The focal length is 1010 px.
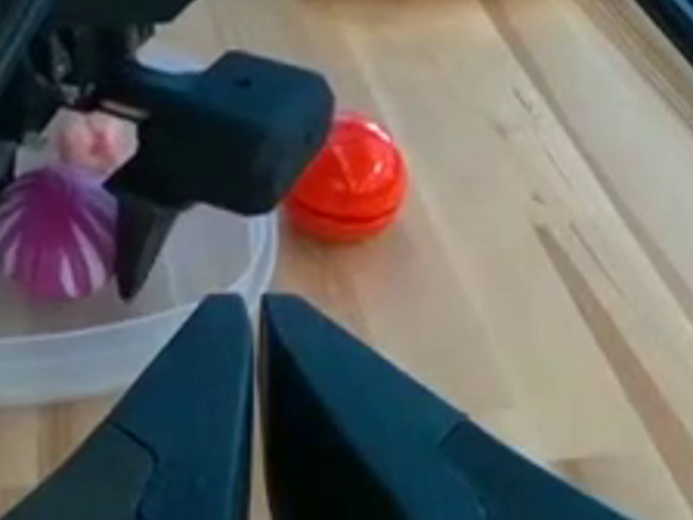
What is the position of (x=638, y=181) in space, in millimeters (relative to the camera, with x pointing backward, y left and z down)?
(-503, -135, -39)

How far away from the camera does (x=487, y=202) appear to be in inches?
18.67

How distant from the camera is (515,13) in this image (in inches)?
23.29

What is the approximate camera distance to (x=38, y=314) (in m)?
0.38

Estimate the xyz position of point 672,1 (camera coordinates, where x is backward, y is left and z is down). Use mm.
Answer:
(-596, -181, -147)

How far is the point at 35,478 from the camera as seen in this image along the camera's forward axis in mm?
336

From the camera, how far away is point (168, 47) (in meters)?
0.50

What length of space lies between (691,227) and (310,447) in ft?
1.42

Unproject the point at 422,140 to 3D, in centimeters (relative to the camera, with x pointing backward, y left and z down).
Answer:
(-49.6, -3.5, -5.8)

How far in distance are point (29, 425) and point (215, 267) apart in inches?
3.67

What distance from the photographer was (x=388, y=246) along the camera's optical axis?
0.44 m

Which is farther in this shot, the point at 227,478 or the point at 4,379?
the point at 4,379

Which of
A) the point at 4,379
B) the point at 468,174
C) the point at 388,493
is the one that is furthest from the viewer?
the point at 468,174

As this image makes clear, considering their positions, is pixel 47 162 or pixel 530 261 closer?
pixel 47 162

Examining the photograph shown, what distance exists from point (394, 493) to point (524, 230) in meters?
0.41

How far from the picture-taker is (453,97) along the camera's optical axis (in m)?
0.53

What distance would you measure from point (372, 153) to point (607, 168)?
13.6cm

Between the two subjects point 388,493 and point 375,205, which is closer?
point 388,493

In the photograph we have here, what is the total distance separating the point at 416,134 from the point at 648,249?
0.12 m

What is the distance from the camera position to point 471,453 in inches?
2.91

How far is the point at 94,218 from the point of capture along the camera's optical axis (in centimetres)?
35.6

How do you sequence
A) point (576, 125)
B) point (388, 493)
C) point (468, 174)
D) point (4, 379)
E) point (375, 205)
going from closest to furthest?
point (388, 493)
point (4, 379)
point (375, 205)
point (468, 174)
point (576, 125)

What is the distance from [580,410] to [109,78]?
221 mm
